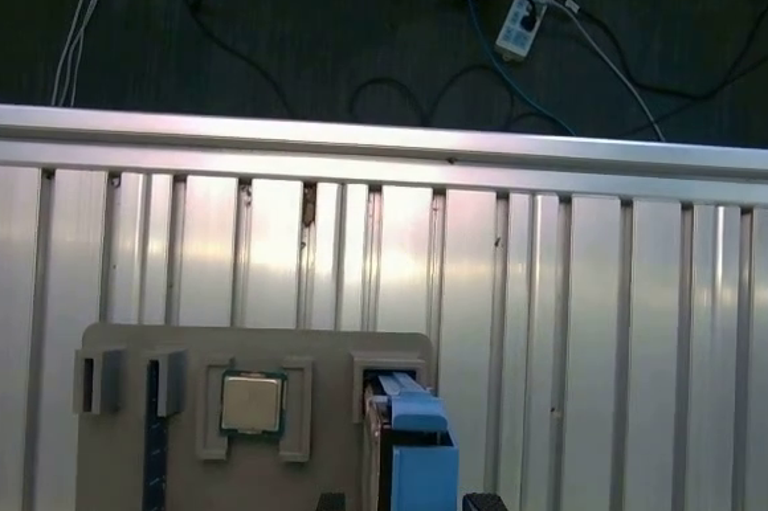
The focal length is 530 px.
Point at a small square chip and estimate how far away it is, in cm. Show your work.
Pixel: (252, 401)
Endpoints: (221, 401), (282, 404)
Apparent span = √((282 − 221)² + (404 − 401)²) = 61 px
True span ≈ 3.5 cm
Distance from the camera = focal length × true span / apparent span = 530 × 3.5 / 61 = 30.4 cm
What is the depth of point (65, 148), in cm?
31.8
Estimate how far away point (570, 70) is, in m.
1.194
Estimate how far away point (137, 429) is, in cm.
30.6
